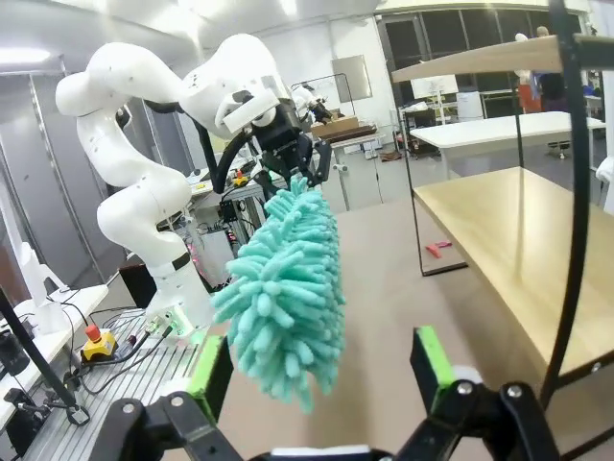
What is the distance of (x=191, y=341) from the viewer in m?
0.797

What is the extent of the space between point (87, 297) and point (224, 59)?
870 millimetres

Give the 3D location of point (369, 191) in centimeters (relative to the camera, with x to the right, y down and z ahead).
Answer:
(68.8, -52.1, 371.0)

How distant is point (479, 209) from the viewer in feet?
1.275

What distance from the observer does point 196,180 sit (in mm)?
2722

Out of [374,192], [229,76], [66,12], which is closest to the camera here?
[229,76]

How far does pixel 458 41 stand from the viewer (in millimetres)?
5579

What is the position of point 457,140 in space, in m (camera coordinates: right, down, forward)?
(0.720, -0.472, 1.502)

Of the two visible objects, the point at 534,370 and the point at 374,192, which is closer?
the point at 534,370

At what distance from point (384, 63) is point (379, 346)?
246.10 inches

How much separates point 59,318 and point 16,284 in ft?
7.412

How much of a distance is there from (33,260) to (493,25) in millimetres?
7918

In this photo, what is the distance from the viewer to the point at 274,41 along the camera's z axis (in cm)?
523.5

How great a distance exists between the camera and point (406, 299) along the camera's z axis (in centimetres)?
53.5

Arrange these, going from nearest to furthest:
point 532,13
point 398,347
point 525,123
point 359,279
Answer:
point 398,347
point 359,279
point 525,123
point 532,13

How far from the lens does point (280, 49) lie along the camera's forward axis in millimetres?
5299

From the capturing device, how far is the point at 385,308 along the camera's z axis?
530mm

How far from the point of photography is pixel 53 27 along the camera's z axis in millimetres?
2039

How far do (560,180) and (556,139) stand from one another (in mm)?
1731

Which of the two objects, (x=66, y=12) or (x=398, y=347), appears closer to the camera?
(x=398, y=347)

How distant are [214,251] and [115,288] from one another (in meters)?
1.659

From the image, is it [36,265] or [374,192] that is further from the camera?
[374,192]

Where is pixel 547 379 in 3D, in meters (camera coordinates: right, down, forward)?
(0.143, 0.084, 0.158)
